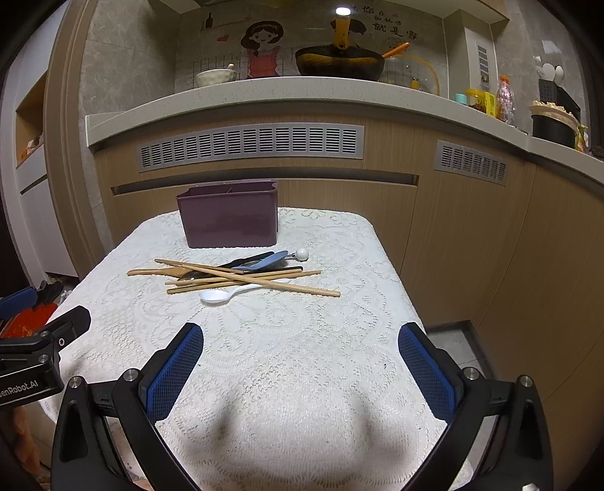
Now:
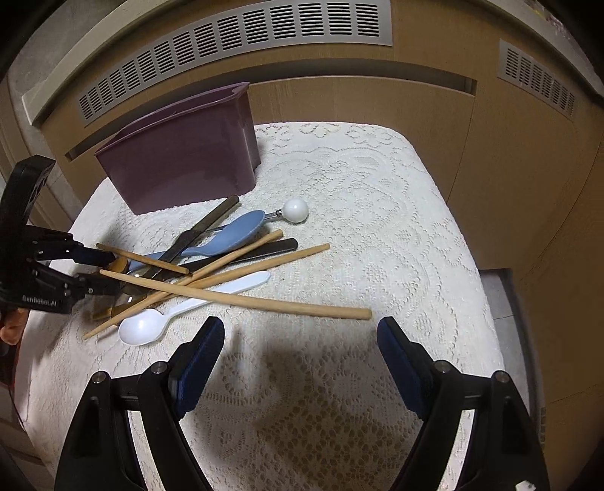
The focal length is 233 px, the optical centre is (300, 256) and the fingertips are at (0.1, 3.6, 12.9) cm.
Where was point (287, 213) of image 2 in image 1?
[297, 254]
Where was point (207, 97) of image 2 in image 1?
[254, 185]
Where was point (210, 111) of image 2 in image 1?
[260, 196]
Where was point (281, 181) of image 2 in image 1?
[292, 242]
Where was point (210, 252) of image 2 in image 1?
[252, 268]
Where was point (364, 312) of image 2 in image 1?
[337, 293]
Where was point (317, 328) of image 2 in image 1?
[314, 301]
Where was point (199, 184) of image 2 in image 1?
[244, 236]
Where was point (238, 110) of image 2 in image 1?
[275, 198]
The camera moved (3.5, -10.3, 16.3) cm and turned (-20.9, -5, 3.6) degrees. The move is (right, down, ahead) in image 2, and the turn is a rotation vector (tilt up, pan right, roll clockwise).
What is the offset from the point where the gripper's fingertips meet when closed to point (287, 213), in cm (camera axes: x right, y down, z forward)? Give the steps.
Same point in image 1: (297, 254)
Lens distortion: small
With the camera's turn undone = (297, 254) rotated by (20.9, 5, -3.6) degrees = (315, 164)
Parallax in y = 164 − 213 = -49 px
Pixels from centre = 164 − 256 = -92 px
Depth = (focal length × move down − pixels from centre × move ahead) ÷ parallax = (233 × (-10.3) − (-92) × 16.3) ÷ (-49) = (-2399.9 − (-1499.6)) ÷ (-49) = -900.3 ÷ (-49) = 18.4 cm
Right of the camera = (x − centre x) × depth ÷ focal length = (287 − 300) × 18.4 ÷ 233 = -1.0 cm
Down from the camera = (y − centre y) × depth ÷ focal length = (213 − 256) × 18.4 ÷ 233 = -3.4 cm
Offset = (right, down, depth) − fingertips = (-1.0, -3.4, 18.4) − (0.1, 3.6, 12.9) = (-1.1, -7.0, 5.5) cm
Between the fingers? no
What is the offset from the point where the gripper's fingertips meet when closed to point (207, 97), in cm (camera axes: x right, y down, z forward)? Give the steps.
Same point in image 1: (254, 185)
Lens distortion: too large to triangulate
Depth by eye ≈ 20.6 cm
Right of the camera ≈ -10.7 cm
Down from the camera ≈ -18.2 cm
Offset = (right, down, depth) − fingertips = (-10.7, -18.2, 20.6) − (0.1, 3.6, 12.9) = (-10.8, -21.8, 7.7) cm
Between the fingers? no
